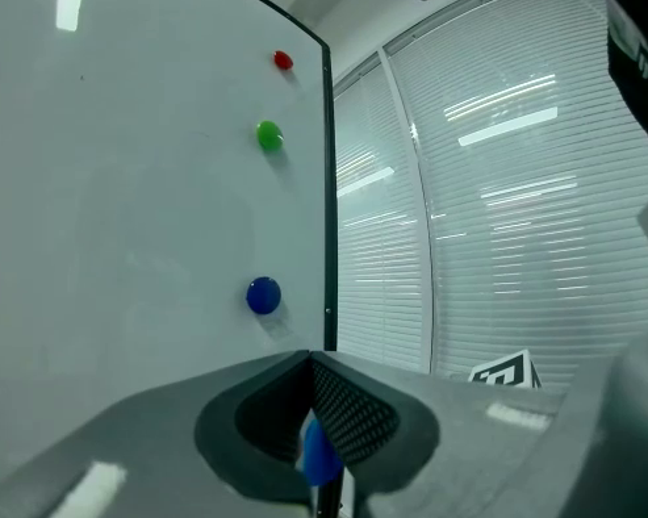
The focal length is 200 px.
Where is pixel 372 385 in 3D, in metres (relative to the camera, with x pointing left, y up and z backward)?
(-0.019, -0.049, -0.070)

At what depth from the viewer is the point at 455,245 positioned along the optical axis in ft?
1.579

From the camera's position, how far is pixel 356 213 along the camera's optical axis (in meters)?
0.736

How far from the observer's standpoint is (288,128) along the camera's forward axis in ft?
0.584

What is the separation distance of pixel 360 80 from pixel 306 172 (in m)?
0.912

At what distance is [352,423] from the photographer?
0.070m

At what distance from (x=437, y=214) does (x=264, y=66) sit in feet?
1.750

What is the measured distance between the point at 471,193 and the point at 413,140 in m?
0.259

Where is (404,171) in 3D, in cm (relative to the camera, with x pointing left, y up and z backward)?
(-26.4, 28.1, -59.2)

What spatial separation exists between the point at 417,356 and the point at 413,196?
48.0cm

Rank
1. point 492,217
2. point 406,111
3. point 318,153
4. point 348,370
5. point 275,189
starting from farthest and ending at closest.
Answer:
point 406,111, point 492,217, point 318,153, point 275,189, point 348,370

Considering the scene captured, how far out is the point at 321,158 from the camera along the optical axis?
0.691ft

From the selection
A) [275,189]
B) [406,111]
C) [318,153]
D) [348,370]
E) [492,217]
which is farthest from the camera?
[406,111]

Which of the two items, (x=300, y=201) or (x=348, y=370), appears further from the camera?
(x=300, y=201)

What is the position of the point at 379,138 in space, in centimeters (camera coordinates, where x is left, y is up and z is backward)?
(-21.3, 44.6, -66.1)

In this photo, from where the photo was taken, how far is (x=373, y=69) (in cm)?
65.0

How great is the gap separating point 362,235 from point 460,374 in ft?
1.735

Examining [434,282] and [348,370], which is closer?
[348,370]

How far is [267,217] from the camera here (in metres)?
0.155

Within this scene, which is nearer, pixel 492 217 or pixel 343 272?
pixel 492 217

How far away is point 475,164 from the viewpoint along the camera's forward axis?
436 millimetres

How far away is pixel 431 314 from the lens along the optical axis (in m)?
0.511

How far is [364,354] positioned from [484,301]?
0.428 metres
